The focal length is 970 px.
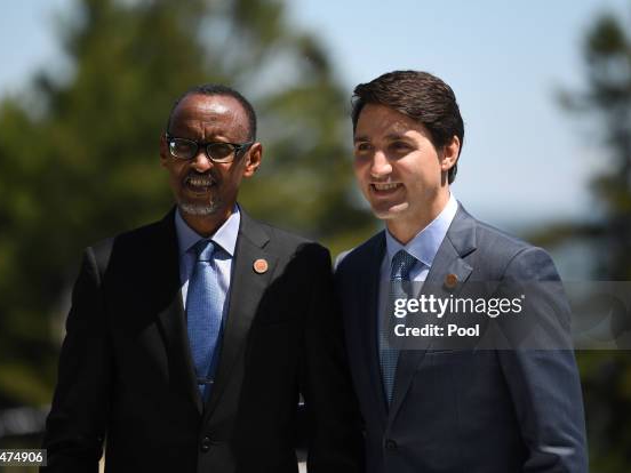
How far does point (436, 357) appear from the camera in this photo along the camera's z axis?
300 cm

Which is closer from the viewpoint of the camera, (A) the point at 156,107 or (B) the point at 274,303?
(B) the point at 274,303

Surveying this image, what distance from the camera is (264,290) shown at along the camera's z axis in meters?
3.21

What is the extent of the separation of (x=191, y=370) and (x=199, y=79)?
92.3 feet

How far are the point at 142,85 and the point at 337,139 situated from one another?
719 centimetres

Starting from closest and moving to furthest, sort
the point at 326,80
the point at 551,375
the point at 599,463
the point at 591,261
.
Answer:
the point at 551,375 → the point at 599,463 → the point at 591,261 → the point at 326,80

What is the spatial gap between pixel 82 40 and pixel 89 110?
244 cm

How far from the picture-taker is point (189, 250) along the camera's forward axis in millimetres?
3280

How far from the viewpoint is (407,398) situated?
9.83ft

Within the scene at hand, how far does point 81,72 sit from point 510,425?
29.4 meters

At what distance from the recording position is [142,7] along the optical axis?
32.0m

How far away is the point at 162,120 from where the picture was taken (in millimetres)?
31090

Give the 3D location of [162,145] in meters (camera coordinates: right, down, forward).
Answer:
(-0.51, -0.30, 3.26)

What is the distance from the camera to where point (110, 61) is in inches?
1197

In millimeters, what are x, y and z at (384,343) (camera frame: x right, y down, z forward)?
(221, 342, 3115)

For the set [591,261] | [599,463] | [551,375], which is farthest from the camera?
[591,261]

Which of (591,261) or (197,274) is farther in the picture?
(591,261)

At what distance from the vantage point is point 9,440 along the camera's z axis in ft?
71.4

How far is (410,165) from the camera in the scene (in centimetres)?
305

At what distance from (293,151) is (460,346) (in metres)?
30.3

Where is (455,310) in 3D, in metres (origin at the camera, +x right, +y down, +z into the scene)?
(0.44, 0.23, 3.04)

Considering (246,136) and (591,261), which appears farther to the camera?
(591,261)

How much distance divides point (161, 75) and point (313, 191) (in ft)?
20.1
